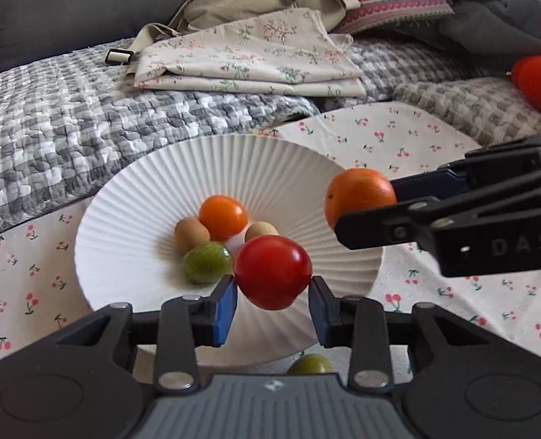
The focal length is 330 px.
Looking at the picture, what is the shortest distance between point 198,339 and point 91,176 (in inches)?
9.90

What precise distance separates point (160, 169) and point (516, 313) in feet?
1.053

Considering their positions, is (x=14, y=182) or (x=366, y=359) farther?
(x=14, y=182)

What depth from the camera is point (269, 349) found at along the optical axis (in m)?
0.159

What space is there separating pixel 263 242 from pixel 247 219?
0.125m

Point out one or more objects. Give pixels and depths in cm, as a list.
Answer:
- red tomato [272,272]: 14.0 cm
- green fruit [206,262]: 21.4 cm
- white ribbed bowl [135,209]: 24.5 cm
- small orange fruit [223,216]: 24.2 cm

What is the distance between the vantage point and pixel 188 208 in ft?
0.875

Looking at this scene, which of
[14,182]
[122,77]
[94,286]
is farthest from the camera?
[122,77]

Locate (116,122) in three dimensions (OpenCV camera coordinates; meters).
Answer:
(-0.163, -0.100, 0.312)

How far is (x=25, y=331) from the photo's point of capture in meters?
0.184

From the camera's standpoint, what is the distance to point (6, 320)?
0.187 meters

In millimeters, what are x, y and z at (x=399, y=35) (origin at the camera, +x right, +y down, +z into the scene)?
(274, -388, 588)

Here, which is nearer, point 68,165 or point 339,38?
point 68,165

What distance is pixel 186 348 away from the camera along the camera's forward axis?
73 millimetres

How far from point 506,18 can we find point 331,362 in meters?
0.625

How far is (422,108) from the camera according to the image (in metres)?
0.407

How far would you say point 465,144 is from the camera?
343 mm

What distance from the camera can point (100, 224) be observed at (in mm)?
220
